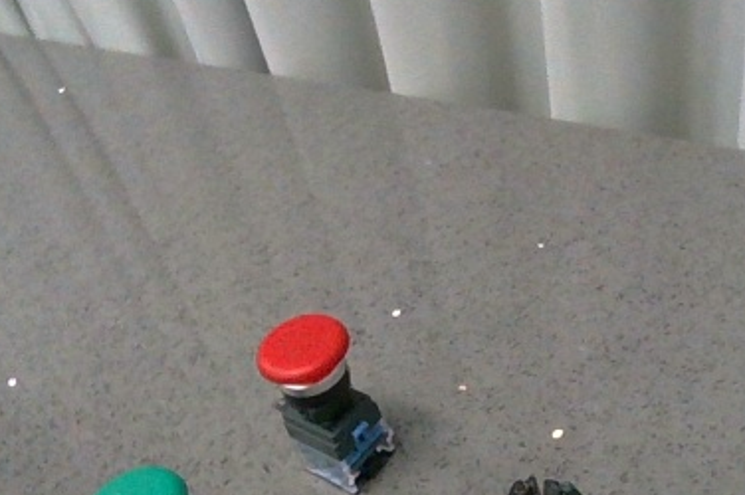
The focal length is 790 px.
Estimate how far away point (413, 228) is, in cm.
51.4
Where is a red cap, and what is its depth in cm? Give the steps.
Position in the image: (306, 347)
Opposite edges: (258, 350), (345, 350)
Size in pixels = 345 - 258 = 87 px
Actual size ≈ 3.6 cm
Depth = focal length · actual size / size in pixels = 790 · 3.6 / 87 = 32.7 cm
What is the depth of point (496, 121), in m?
0.60
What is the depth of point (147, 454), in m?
0.40
